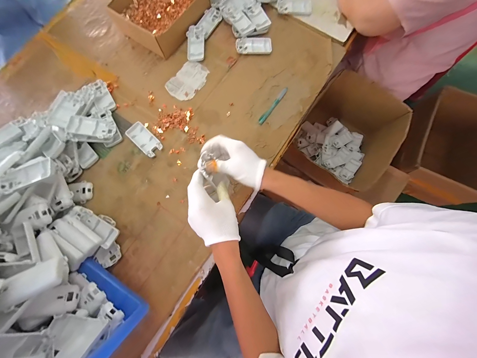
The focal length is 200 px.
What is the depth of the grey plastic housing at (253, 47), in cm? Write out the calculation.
Edge pixels: (235, 45), (272, 45)
Real span parallel to the image plane ~ 10.0 cm
Apparent span = 272 - 235 = 37 px
Depth = focal length * real span / apparent span = 200 * 10.0 / 37 = 54.1 cm
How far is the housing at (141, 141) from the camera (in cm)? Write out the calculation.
Edge pixels: (128, 128), (155, 156)
Real span parallel to the image plane ~ 9.5 cm
Apparent span = sqrt((155 - 128)**2 + (156 - 128)**2) = 39 px
Depth = focal length * real span / apparent span = 200 * 9.5 / 39 = 48.7 cm
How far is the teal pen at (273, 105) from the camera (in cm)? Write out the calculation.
Edge pixels: (286, 87), (258, 124)
Real span parallel to the image plane ~ 11.9 cm
Apparent span = sqrt((286 - 258)**2 + (124 - 87)**2) = 46 px
Depth = focal length * real span / apparent span = 200 * 11.9 / 46 = 51.7 cm
